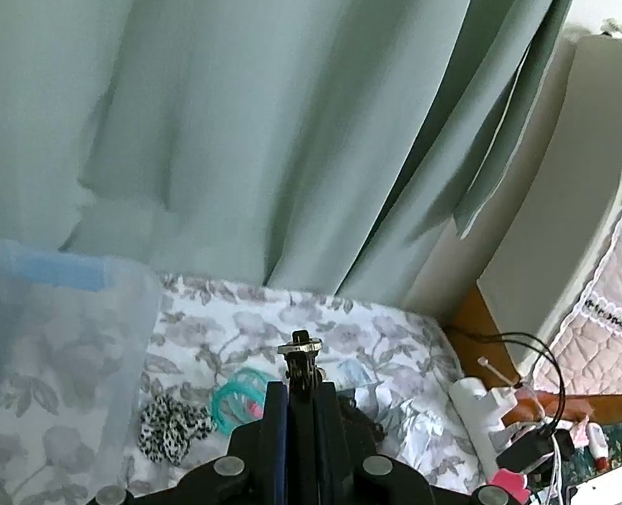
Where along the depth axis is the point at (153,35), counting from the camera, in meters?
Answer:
Roughly 0.316 meters.
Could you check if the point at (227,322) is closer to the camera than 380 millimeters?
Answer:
No.
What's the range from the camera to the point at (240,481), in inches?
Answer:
Roughly 2.6 inches.
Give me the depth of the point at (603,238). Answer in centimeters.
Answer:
Roughly 35.5 centimeters.
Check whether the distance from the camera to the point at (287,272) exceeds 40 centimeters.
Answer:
Yes.
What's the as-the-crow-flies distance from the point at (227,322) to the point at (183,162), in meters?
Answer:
Roughly 0.216 meters.
